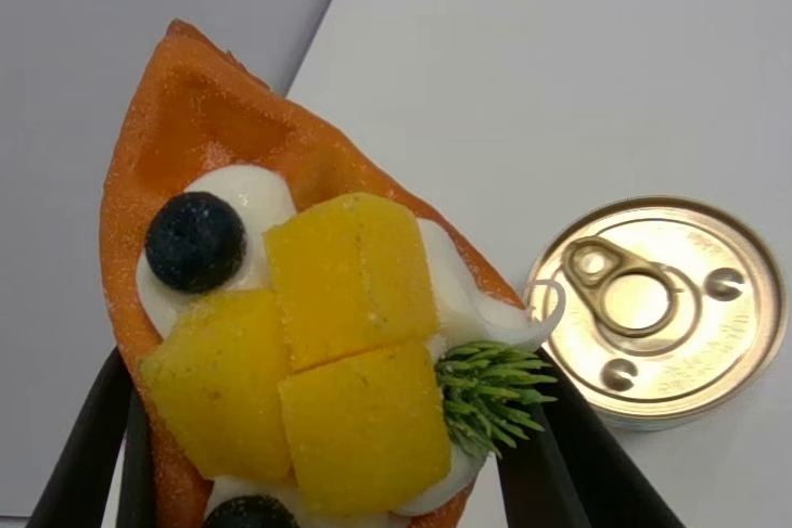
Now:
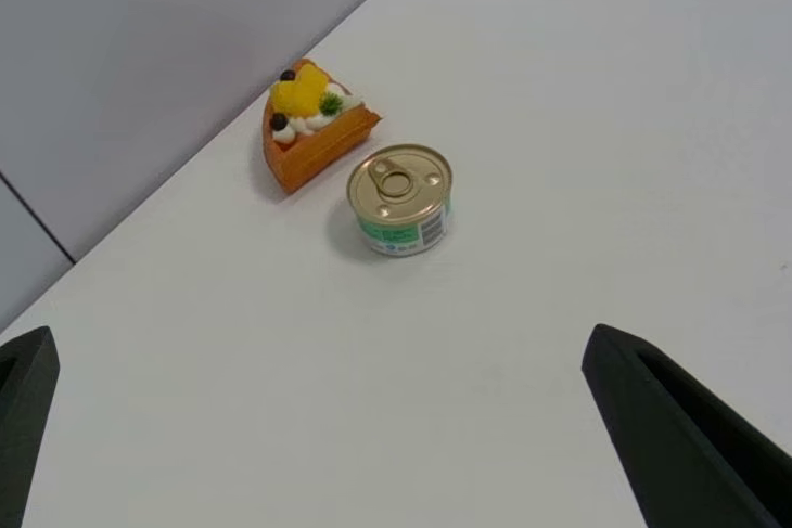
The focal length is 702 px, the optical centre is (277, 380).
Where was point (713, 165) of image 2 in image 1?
out of view
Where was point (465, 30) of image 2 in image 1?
out of view
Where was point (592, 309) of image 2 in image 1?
out of view
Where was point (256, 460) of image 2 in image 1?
out of view
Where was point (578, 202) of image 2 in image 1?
out of view
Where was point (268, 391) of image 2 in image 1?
out of view
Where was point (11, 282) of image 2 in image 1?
out of view
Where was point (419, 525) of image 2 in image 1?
out of view
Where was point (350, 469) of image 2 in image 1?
out of view
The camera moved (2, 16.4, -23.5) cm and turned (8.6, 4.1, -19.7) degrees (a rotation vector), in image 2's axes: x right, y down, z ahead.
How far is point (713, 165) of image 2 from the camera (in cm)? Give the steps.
In image 1: out of view, so can't triangulate
Depth by eye ≈ 42.7 cm
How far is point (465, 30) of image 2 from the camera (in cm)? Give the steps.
In image 1: out of view, so can't triangulate
Depth by eye ≈ 53.6 cm
